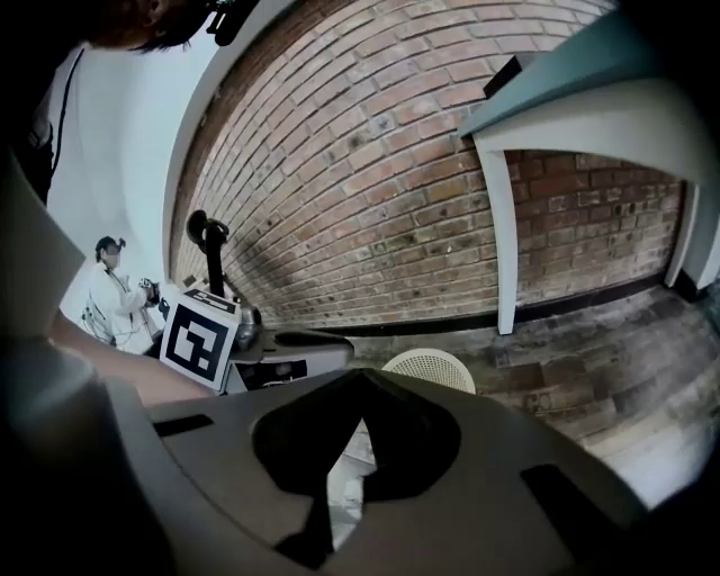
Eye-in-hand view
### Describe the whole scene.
A wide-angle view shows an indoor space with a brick wall, a wood-look floor and a table with a pale leg on the right. A gripper fills the bottom of the view, and a cube with a black and white square pattern sits to the left. A person in a white top is in the background at the far left.

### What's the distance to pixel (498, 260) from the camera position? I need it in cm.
About 45.6 cm

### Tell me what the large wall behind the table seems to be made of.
The wall seems to be made of reddish-brown bricks with pale mortar.

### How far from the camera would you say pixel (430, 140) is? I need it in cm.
About 35.4 cm

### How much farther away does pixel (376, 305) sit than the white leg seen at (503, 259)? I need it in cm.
About 37.7 cm

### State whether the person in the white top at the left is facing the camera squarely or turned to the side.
The person is turned to the side, toward the right of the photo.

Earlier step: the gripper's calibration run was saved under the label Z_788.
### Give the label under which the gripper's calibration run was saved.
The calibration run was saved under the label Z_788.

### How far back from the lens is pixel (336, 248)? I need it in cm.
About 66.9 cm

